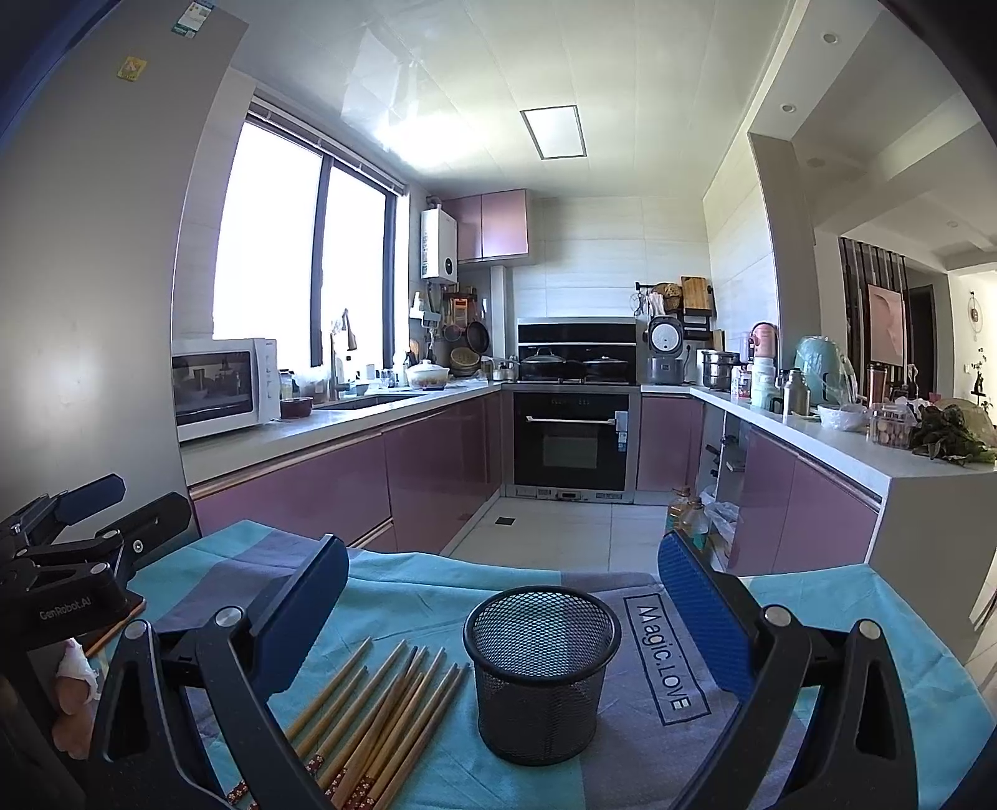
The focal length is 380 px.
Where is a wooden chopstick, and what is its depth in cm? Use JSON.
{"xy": [424, 738], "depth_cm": 18.3}
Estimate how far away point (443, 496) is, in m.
1.716
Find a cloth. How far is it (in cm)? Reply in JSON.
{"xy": [662, 721], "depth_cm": 18.6}
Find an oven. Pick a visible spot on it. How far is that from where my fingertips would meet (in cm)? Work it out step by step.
Where the fingertips would meet: at (505, 534), depth ≈ 12.9 cm
Oven: at (572, 437), depth ≈ 244.0 cm
Ahead = object depth - fingertip depth = 244.0 - 12.9 = 231.1 cm
Right of the fingertips ≈ 45.4 cm
Down from the fingertips ≈ 1.2 cm
Distance = sqrt(ahead^2 + right^2 + down^2) = sqrt(231.1^2 + 45.4^2 + 1.2^2) = 235.5 cm
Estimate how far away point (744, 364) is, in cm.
170.5
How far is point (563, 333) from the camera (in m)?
2.723
